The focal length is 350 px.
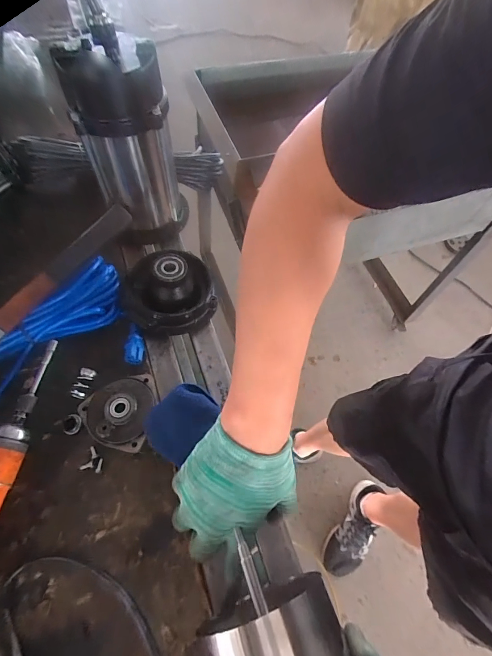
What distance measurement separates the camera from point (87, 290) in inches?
19.85

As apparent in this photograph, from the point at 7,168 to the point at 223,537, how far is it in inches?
24.67

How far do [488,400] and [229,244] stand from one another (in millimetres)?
1567

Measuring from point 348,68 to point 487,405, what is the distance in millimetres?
1115

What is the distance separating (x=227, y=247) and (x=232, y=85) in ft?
2.828

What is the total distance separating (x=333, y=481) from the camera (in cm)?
115.7

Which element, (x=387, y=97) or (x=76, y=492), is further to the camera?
(x=76, y=492)

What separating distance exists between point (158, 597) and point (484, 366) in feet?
1.424

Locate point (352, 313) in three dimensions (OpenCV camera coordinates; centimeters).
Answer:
(47.1, -6.3, 155.0)

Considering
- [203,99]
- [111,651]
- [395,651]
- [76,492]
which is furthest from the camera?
[395,651]

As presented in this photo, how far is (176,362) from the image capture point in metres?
0.503

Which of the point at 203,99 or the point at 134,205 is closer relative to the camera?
the point at 134,205

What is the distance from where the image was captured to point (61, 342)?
48.4cm

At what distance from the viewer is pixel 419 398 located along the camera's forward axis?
0.498 metres

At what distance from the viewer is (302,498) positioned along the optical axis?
1.107 meters

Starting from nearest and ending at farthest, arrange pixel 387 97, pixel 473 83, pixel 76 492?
pixel 473 83, pixel 387 97, pixel 76 492

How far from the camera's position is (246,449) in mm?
334

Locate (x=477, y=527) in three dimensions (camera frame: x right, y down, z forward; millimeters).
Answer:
(237, 204, 368)

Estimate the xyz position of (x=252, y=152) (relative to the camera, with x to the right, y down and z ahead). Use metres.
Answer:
(0.022, -0.597, 1.176)

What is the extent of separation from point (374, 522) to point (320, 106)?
1091mm

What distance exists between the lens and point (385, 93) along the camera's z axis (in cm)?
21.2

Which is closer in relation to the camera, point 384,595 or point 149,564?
point 149,564

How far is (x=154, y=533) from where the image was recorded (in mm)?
397
